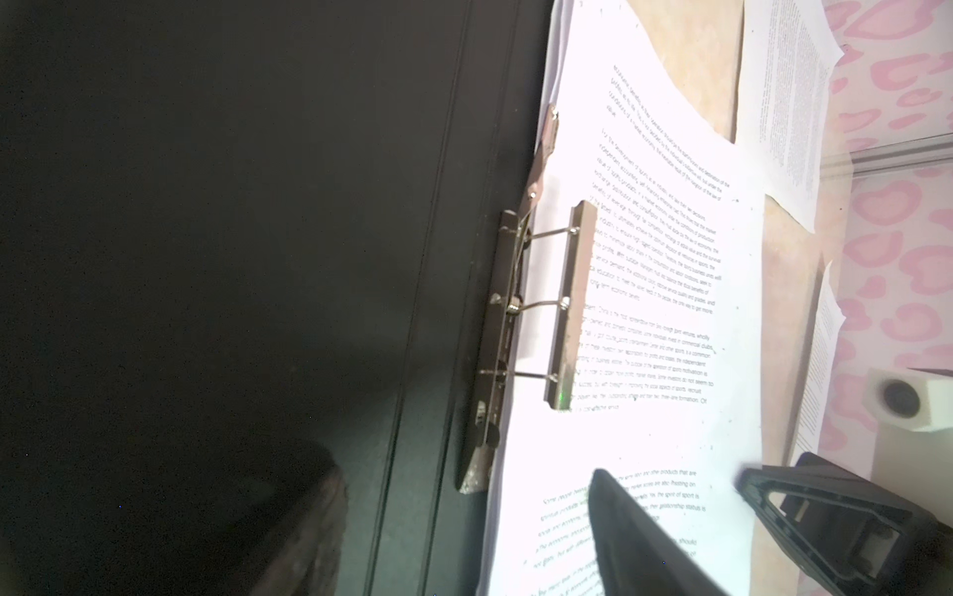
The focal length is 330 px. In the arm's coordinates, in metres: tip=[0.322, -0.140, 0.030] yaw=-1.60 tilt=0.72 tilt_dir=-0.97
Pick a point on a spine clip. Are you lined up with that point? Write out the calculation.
Spine clip: pixel (542, 304)
Spot straight below the gripper: (425, 453)
Gap right in the image ≈ 0.038 m
Gap up in the image ≈ 0.047 m
Image right, in the arm's axes = (cos(yaw), sin(yaw)) = (cos(-1.60), sin(-1.60)) = (-0.029, -1.000)
Image up, in the arm's axes = (-sin(yaw), cos(yaw)) = (1.000, -0.029)
Move = gap right × image right + gap up × image up = 0.038 × (-0.029, -1.000) + 0.047 × (1.000, -0.029) = (0.046, -0.039) m
Target = tip + move = (0.322, -0.140) + (0.046, -0.039) = (0.368, -0.179) m
Length of the move = √(0.046² + (-0.039)²) = 0.060 m
Lined up (within 0.02 m)? 0.060 ≥ 0.02, so no
